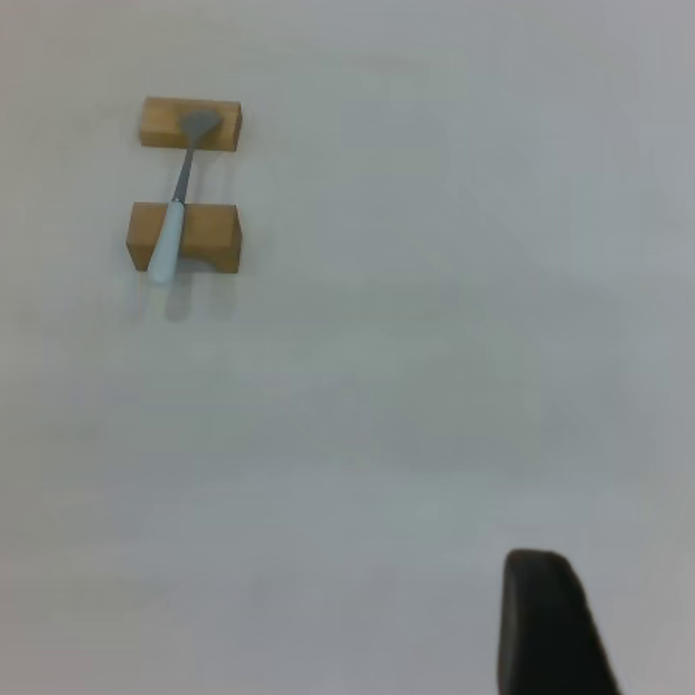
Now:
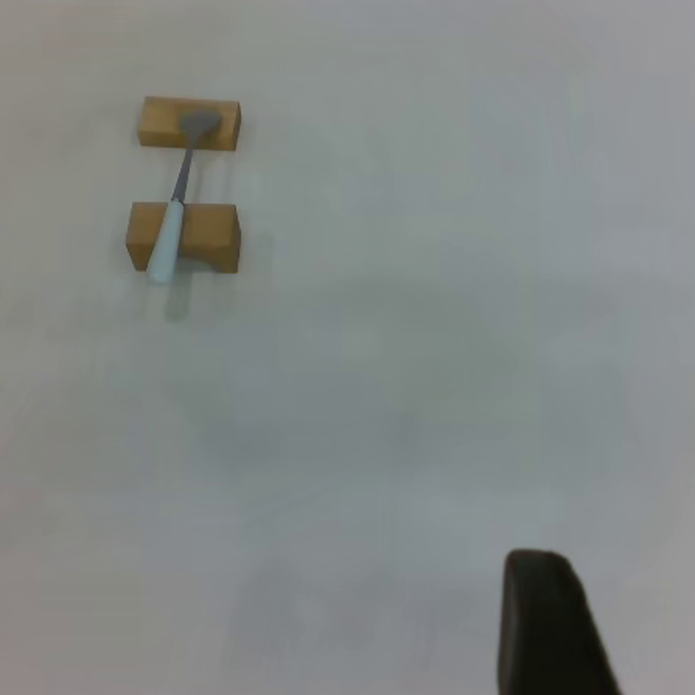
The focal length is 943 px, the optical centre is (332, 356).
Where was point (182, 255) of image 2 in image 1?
[183, 256]
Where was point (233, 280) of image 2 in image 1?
[235, 280]
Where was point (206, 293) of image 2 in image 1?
[206, 293]
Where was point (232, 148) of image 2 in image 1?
[233, 148]
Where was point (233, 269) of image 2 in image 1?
[235, 269]
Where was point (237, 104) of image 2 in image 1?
[238, 105]
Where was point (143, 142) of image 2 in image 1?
[144, 142]
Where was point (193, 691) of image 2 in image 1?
[194, 689]
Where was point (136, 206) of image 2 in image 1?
[136, 206]
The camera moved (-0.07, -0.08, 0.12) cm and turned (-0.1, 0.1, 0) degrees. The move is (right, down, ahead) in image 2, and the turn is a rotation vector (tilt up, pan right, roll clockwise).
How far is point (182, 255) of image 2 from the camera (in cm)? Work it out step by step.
Match in image 1: (183, 256)
Lens distortion: small
With the camera's turn undone = (183, 256) rotated by (0.1, -0.1, 0) degrees = (181, 254)
Shift in x = 181 - 182 = -1 px, too small to triangulate
Depth by eye ≈ 55.3 cm
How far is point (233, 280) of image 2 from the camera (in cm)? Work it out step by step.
Match in image 1: (235, 280)
Lens distortion: small
With the camera's turn undone = (235, 280) rotated by (0.1, -0.1, 0) degrees = (233, 278)
Shift in y = 278 - 280 = -2 px, too small to triangulate
Depth by eye ≈ 55.2 cm
